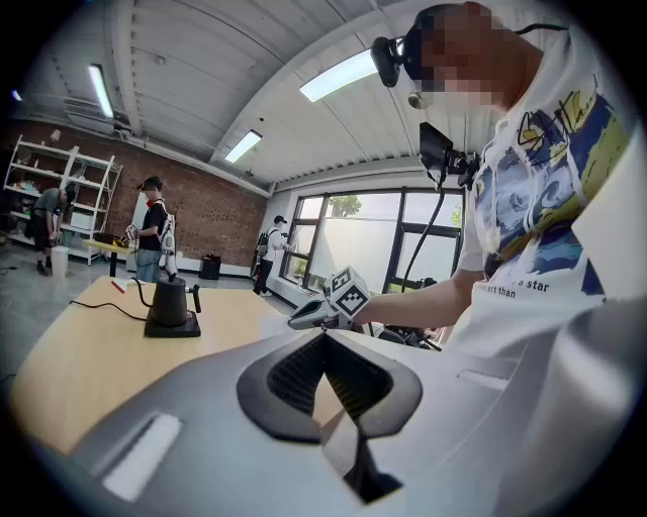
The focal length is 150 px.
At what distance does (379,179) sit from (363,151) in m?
0.502

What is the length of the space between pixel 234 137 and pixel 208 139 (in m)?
0.630

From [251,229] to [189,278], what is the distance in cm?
201.6

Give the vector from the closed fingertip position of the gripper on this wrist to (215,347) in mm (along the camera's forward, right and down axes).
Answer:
(289, -362, 250)

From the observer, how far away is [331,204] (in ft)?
10.450

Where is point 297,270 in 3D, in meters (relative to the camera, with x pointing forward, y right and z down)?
(3.523, -0.588, 0.318)

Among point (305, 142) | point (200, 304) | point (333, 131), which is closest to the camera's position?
point (200, 304)

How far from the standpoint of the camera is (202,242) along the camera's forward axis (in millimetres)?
3134

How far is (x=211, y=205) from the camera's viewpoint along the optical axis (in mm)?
3145

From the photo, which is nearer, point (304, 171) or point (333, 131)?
point (333, 131)

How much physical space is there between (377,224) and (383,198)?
49.0cm

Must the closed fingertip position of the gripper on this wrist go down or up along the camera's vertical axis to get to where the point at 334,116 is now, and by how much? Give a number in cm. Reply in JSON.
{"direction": "up", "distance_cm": 179.9}

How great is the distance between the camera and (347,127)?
1644mm

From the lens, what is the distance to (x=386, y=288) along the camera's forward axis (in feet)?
7.090

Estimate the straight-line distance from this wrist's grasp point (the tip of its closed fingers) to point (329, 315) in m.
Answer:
0.209

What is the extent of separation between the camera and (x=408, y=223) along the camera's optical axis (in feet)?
6.955

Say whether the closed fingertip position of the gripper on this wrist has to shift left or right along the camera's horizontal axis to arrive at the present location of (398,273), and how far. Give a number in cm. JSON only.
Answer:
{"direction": "right", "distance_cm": 113.0}

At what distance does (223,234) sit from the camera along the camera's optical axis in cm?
349.4

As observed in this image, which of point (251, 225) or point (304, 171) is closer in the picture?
point (304, 171)

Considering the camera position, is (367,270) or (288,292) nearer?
(367,270)

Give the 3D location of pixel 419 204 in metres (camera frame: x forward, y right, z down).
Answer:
(2.062, 1.486, -0.808)

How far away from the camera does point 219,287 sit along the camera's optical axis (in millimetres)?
2875

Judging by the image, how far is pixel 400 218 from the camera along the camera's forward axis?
2192 millimetres

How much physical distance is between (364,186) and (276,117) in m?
1.809

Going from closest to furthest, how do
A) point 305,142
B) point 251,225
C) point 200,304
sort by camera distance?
point 200,304, point 305,142, point 251,225

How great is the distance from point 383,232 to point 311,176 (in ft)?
6.504

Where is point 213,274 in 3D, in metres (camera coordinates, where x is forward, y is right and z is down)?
(3.121, -2.554, 0.414)
